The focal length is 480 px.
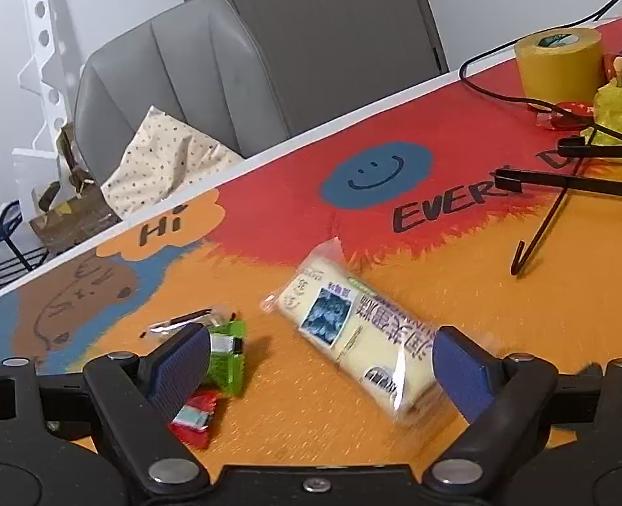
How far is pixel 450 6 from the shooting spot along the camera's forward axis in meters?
1.527

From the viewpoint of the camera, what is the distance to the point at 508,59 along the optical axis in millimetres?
472

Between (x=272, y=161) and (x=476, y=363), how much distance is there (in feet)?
1.349

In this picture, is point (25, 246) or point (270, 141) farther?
point (25, 246)

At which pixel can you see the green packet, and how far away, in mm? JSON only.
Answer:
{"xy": [229, 359], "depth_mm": 272}

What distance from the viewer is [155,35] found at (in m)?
0.975

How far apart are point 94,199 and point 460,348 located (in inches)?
70.30

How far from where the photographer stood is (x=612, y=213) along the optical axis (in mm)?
253

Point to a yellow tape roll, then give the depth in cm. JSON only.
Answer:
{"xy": [559, 61], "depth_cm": 32.7}

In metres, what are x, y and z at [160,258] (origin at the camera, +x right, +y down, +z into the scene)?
(-0.137, 0.006, 0.427)

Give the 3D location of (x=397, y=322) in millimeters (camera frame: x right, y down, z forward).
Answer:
(40, 32, 219)

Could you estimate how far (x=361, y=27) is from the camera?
1.783 metres

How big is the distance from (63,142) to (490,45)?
1554 millimetres

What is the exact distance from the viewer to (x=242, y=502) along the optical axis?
0.055 metres

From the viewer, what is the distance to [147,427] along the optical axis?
0.070 m

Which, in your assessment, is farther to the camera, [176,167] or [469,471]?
[176,167]

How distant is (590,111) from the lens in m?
0.317

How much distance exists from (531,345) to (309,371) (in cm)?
12.0

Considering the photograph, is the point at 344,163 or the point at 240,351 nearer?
the point at 240,351
